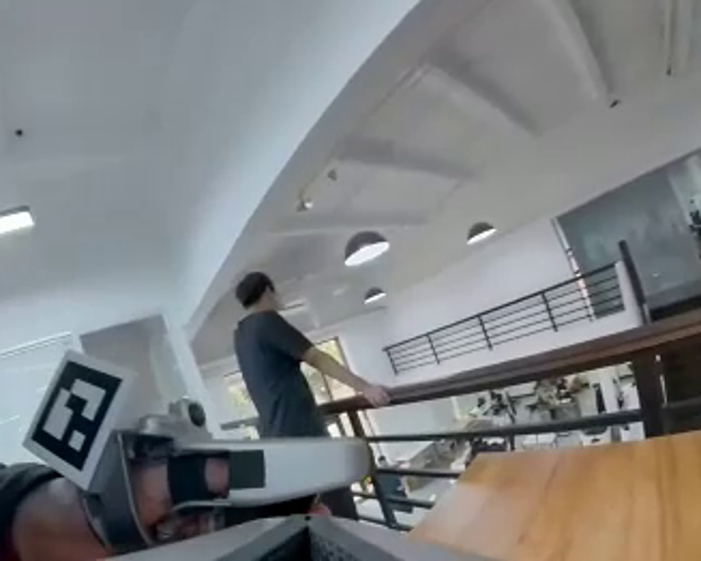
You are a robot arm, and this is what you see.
**What's the distance from my viewpoint to point x=436, y=420, in m?**
7.28 meters

**Given 10 meters, is point x=356, y=294 nearer the camera than that?**
Yes

**Length of the straight line joining point x=436, y=420 and point x=305, y=95, in m?**
7.57 meters

**What's the distance to point x=344, y=459 from the camera position, in m?**
0.15 meters

**Could you estimate how far point x=558, y=491 is from the camera, in m?**
0.56 meters

**How much distance separates the camera from point x=412, y=82, in m?**
3.53 meters

**Guess how far point x=305, y=95 is from the lens. In m, please.**
1.35 meters

